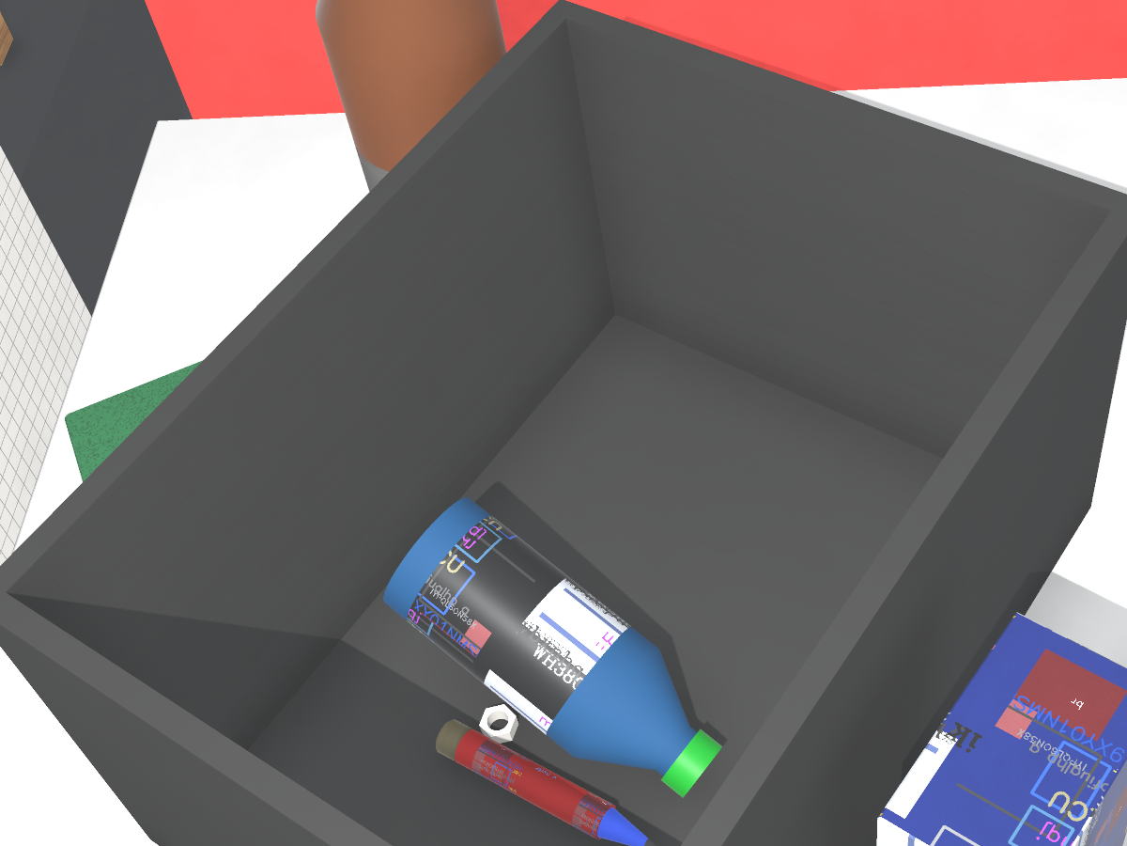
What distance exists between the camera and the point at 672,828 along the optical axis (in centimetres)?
79.0

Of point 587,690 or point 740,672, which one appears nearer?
point 587,690

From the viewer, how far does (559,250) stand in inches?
35.62

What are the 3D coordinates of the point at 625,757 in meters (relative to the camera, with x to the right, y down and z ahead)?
(0.029, 0.154, 0.781)

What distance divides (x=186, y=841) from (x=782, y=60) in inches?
26.47

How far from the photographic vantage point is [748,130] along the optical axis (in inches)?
31.45

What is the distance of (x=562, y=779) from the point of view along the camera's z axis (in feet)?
2.610

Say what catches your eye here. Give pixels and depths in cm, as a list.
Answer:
- nut [496,715]: 83.4 cm

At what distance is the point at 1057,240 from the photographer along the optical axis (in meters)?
0.729

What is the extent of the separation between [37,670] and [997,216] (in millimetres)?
445

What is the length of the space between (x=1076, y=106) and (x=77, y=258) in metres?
1.738

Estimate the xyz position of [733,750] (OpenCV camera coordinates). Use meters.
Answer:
(0.081, 0.156, 0.810)

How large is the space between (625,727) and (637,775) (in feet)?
0.157

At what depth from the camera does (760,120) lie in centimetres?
78.9

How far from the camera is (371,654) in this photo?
2.854ft

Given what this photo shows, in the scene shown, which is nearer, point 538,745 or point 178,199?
point 538,745

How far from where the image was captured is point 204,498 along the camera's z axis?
28.91 inches

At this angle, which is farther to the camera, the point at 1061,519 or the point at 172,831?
the point at 1061,519
